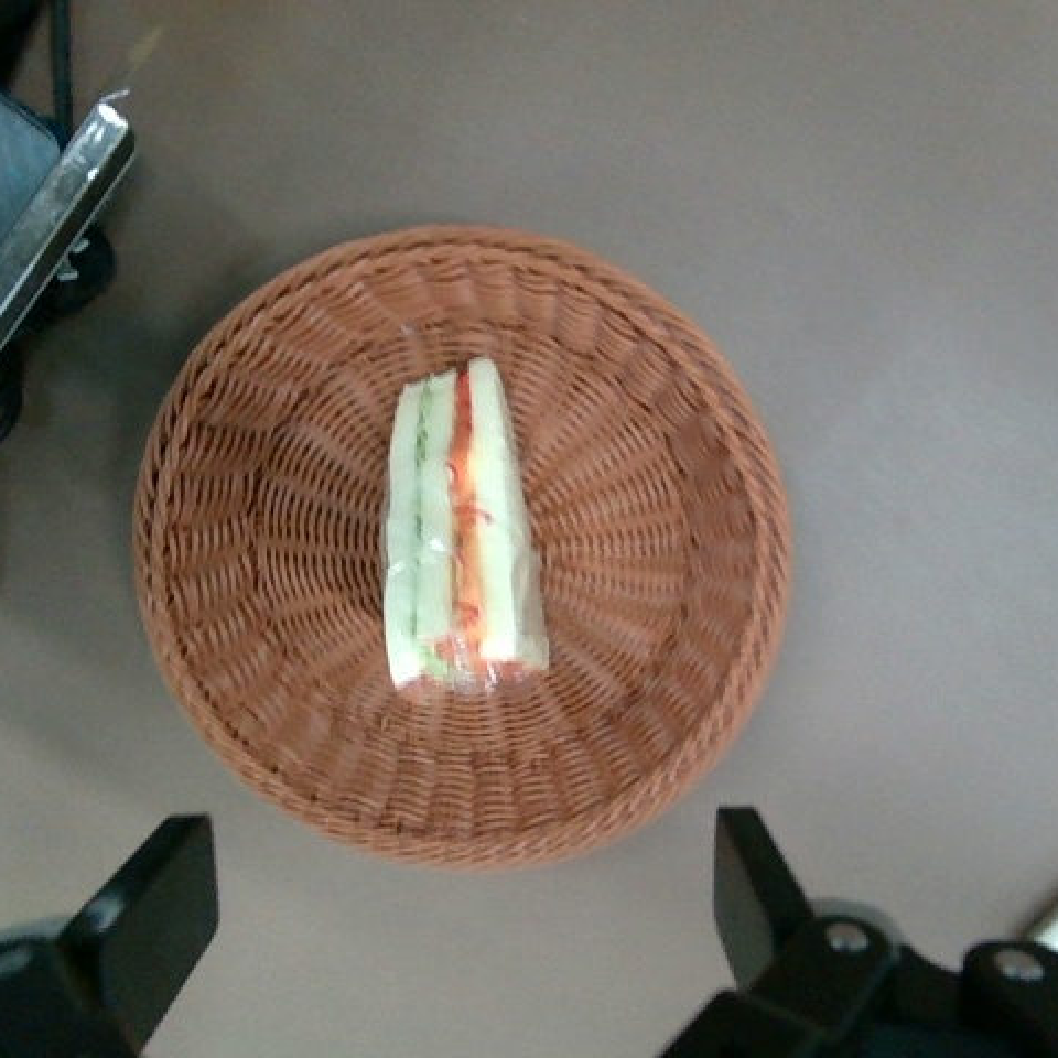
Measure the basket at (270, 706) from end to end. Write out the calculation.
Actual span ≈ 28.9 cm
Endpoints: (133, 547), (785, 547)
Apparent span = 785 − 133 = 652 px
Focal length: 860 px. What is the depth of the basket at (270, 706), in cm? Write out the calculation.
Distance = focal length × actual span / apparent span = 860 × 28.9 / 652 = 38.1 cm
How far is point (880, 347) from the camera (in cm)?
41.3
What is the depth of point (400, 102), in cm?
39.2
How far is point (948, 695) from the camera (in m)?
0.448
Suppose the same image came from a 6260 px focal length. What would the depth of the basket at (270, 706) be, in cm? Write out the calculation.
Distance = focal length × actual span / apparent span = 6260 × 28.9 / 652 = 277.5 cm
